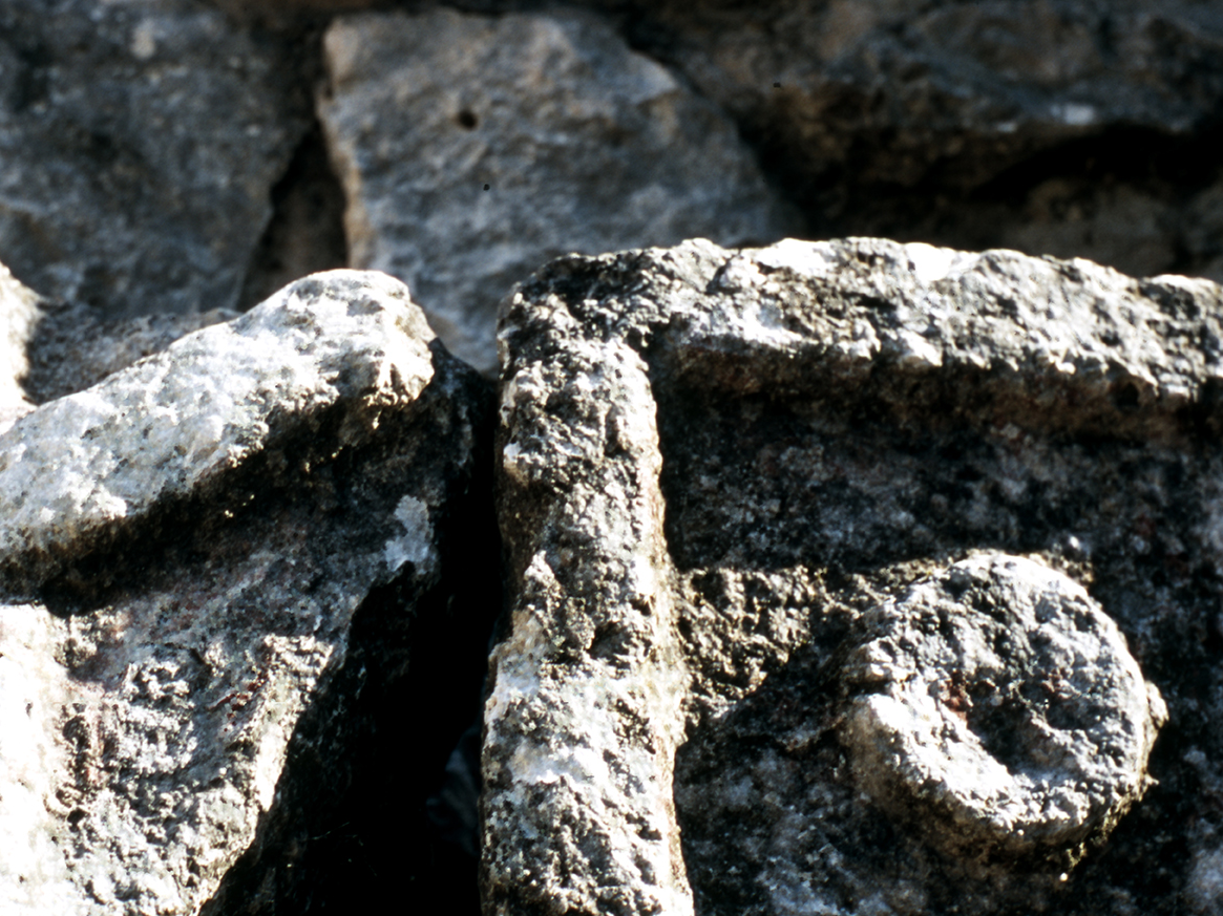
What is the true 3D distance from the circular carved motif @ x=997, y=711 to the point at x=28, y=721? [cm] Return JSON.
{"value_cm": 37.0}
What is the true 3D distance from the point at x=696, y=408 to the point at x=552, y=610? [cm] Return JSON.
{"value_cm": 12.6}
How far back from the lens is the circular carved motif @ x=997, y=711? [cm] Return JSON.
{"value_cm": 96.4}
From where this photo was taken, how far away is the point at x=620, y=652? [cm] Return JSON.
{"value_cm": 94.5}
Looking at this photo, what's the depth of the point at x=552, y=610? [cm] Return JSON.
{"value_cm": 94.7}
